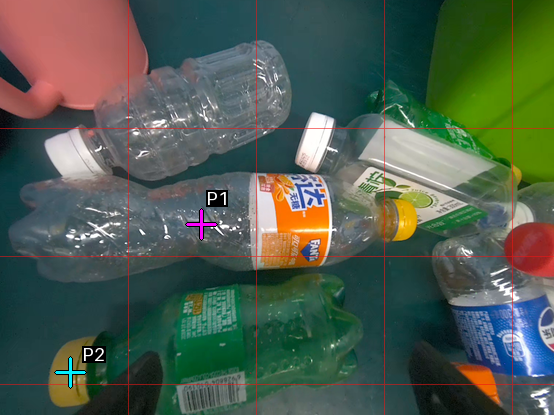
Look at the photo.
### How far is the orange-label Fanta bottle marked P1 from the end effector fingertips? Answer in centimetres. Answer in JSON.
{"answer_cm": 8.0}

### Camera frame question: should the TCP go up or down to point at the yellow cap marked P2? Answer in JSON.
{"answer": "down"}

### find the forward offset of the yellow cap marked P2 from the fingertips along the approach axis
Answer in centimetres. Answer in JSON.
{"answer_cm": 1.4}

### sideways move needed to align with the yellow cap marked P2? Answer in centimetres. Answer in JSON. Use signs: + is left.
{"left_cm": 10.1}

